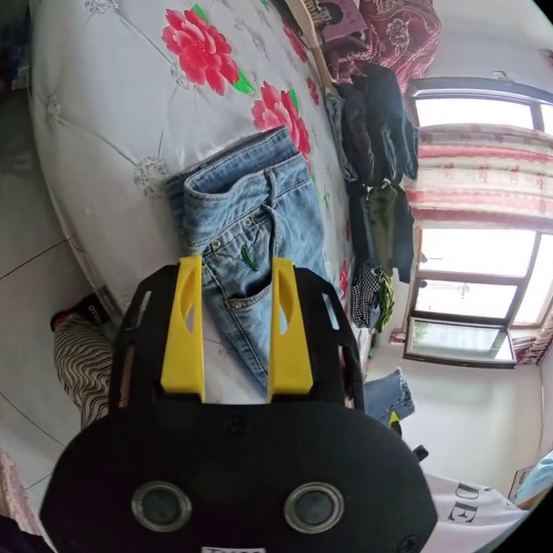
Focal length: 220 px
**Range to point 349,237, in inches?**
It's 32.9 in away.

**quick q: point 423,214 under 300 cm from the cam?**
yes

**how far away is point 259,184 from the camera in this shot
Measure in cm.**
The camera is 22.0 cm from point 259,184.

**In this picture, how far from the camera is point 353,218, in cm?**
About 83.8 cm.

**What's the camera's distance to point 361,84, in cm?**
54.0 cm, roughly.

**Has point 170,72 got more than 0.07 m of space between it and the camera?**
yes

